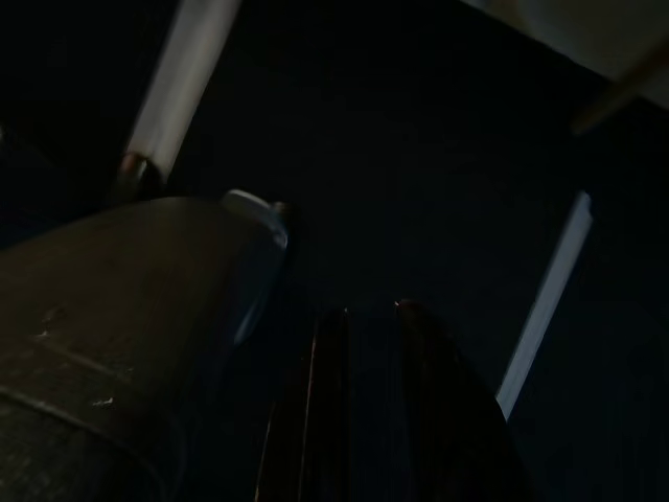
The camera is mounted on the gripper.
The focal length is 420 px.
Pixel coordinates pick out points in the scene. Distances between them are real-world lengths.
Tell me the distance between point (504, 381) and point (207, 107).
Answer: about 64.4 centimeters
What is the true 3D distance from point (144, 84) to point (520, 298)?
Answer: about 68.0 centimeters
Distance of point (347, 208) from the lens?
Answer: about 67.0 centimeters
